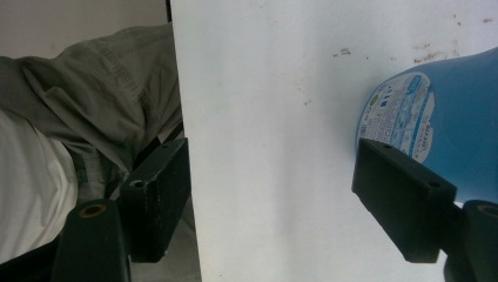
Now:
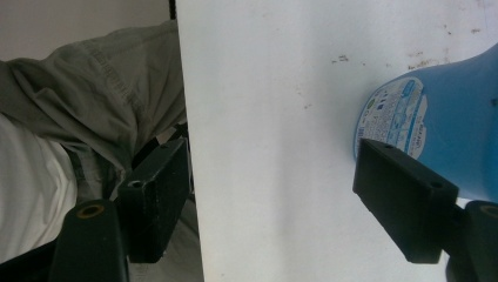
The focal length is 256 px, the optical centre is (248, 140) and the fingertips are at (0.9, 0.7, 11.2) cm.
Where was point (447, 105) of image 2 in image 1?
[456, 104]
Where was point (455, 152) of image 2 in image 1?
[464, 156]
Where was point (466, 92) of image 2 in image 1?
[478, 90]
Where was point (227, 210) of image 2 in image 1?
[224, 210]
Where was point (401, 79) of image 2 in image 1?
[406, 74]
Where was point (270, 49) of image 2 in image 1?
[269, 43]
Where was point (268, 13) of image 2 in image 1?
[266, 4]
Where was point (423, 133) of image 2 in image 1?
[429, 134]
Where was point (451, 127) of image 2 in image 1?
[460, 129]
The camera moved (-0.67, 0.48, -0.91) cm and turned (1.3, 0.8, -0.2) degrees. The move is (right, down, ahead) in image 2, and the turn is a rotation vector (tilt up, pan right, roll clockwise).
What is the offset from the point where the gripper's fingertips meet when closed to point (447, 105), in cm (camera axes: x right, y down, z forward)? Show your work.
Match in image 1: (456, 104)
Lens distortion: small
Corrected for the turn = (456, 104) rotated by (-1.3, -0.8, 0.2) degrees = (450, 111)
Parallax in y = 111 − 105 = 6 px, too small to triangulate
Depth ≈ 13.1 cm
Right of the camera = (x − centre x) × depth ÷ focal length = (447 − 248) × 13.1 ÷ 256 = 10.2 cm
Down from the camera = (y − centre y) × depth ÷ focal length = (105 − 140) × 13.1 ÷ 256 = -1.8 cm
Offset = (right, down, depth) − fingertips = (10.2, -1.8, 13.1) − (0.9, 0.7, 11.2) = (9.3, -2.5, 1.9) cm
Between the fingers? no
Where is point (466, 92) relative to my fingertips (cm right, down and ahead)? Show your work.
Match in image 1: (478, 90)
Lens distortion: small
Corrected for the turn = (478, 90) rotated by (-1.3, -0.8, 0.2) degrees = (471, 97)
Parallax in x = 471 − 466 = 5 px, too small to triangulate
Depth ≈ 12.1 cm
Right of the camera = (x − centre x) × depth ÷ focal length = (466 − 248) × 12.1 ÷ 256 = 10.3 cm
Down from the camera = (y − centre y) × depth ÷ focal length = (92 − 140) × 12.1 ÷ 256 = -2.3 cm
Offset = (right, down, depth) − fingertips = (10.3, -2.3, 12.1) − (0.9, 0.7, 11.2) = (9.4, -3.0, 0.9) cm
Between the fingers? no
